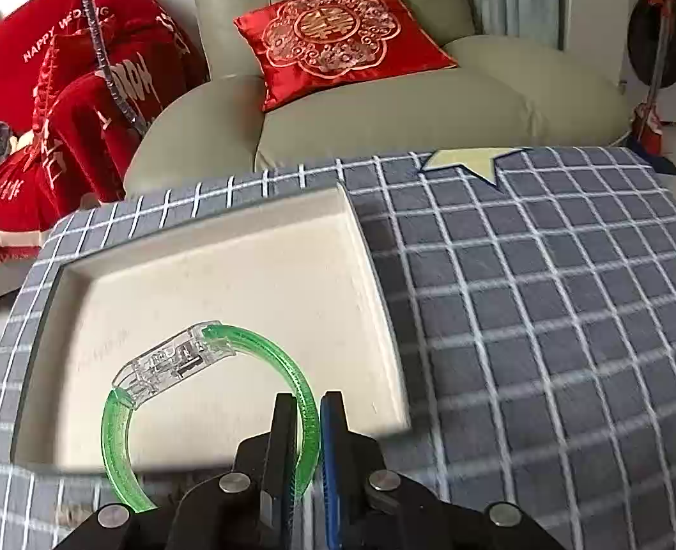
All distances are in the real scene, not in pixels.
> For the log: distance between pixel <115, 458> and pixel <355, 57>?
The straight-line distance between pixel <115, 458> and pixel <355, 57> is 31.7 inches.
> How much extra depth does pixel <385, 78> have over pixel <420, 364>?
Pixel <385, 78> is farther from the camera than pixel <420, 364> by 18.3 inches.
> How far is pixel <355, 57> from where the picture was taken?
Pixel <355, 57> lies at roughly 28.4 inches from the camera.
